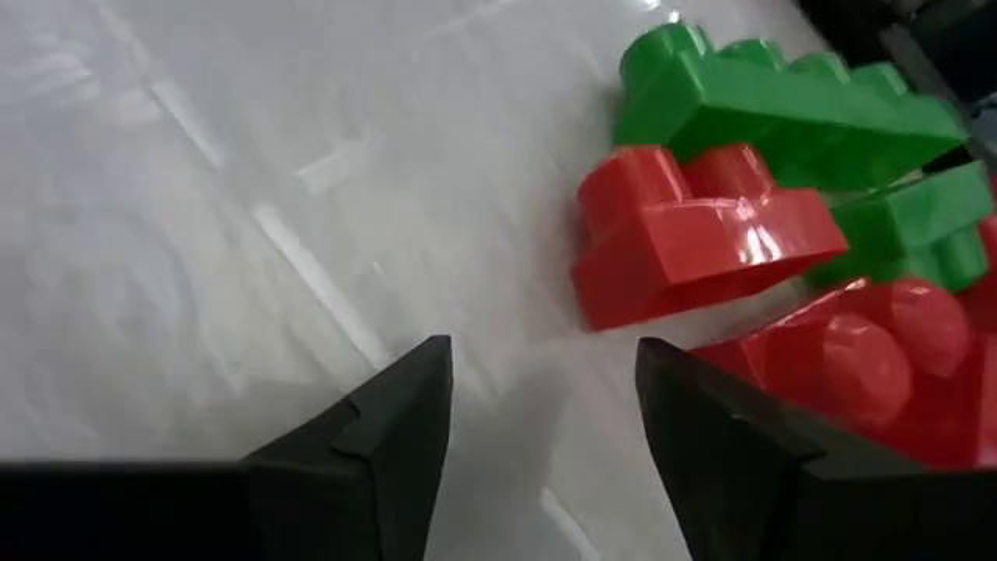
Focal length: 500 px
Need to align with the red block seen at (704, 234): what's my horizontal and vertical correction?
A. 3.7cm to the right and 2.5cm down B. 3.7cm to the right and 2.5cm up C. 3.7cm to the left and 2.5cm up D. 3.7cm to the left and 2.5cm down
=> B
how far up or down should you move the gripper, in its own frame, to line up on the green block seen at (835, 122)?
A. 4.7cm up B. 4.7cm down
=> A
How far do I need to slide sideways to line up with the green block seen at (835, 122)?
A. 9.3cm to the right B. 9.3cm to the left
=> A
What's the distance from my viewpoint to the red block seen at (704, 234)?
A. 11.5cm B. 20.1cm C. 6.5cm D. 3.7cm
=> A
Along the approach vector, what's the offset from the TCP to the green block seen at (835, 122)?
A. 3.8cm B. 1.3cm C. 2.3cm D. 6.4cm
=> D
